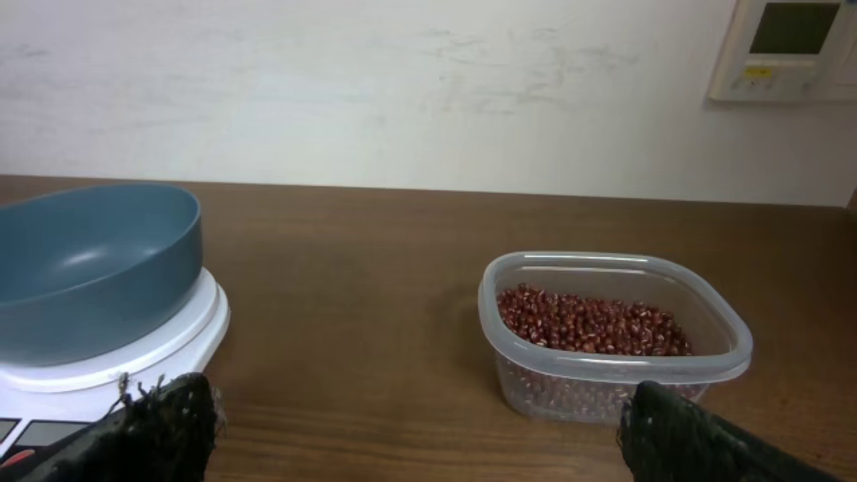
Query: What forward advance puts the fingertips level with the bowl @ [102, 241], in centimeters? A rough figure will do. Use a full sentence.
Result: Counting only the direction the gripper points, the bowl @ [102, 241] is ahead of the jaw tips by 26 cm.
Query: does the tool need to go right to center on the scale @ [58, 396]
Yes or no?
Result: no
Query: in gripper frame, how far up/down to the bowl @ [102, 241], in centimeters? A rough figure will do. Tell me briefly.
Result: Go 8 cm down.
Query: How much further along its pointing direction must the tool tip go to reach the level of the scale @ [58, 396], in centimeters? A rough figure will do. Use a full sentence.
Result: The scale @ [58, 396] lies ahead of the gripper tips, along the gripper axis, by 13 cm.
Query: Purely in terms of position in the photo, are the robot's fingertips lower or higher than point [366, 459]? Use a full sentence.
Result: The robot's fingertips are higher in the photo.
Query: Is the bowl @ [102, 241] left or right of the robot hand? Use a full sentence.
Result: To line up with the bowl @ [102, 241], the gripper must shift left.
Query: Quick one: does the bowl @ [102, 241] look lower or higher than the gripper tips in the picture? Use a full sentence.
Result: The bowl @ [102, 241] is higher in the picture.
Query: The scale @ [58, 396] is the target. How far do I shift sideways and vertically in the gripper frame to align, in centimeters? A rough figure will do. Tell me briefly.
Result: It's 23 cm to the left and 13 cm down.
